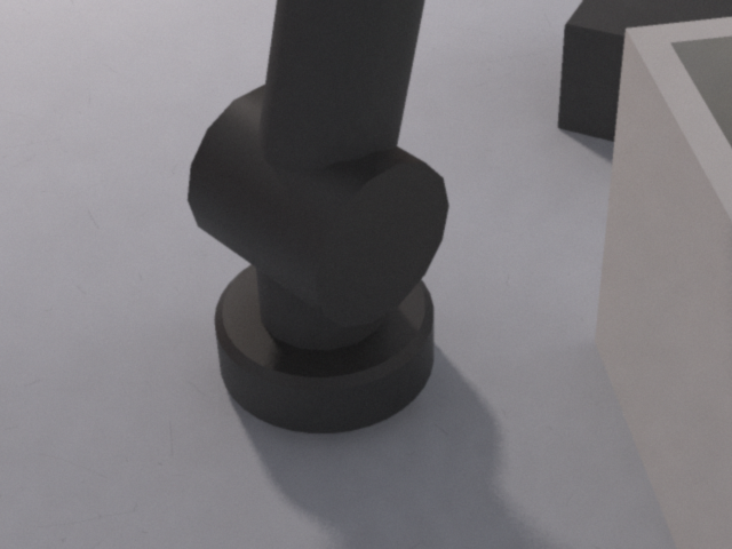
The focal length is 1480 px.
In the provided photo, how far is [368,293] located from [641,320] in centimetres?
11.4

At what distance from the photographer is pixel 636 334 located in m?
0.629

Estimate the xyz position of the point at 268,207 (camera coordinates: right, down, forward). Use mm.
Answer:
(-40, -27, 602)

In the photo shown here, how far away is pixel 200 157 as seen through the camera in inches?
24.67

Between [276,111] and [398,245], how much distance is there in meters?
0.077

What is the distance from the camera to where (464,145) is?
825mm

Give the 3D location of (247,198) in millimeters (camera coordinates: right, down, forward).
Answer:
(-49, -31, 609)

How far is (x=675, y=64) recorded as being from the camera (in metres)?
0.571

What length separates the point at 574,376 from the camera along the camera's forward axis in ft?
2.245

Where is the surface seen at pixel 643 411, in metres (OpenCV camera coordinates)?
(0.118, 0.058, 0.633)

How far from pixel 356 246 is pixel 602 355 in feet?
0.508

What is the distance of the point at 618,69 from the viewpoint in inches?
31.20

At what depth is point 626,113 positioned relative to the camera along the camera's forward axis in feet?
1.986

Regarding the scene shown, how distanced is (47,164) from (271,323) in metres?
0.232

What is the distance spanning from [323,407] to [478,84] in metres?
0.296

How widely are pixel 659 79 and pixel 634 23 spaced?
0.235 metres

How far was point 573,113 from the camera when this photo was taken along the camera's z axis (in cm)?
82.3

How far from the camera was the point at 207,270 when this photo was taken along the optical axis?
2.458ft
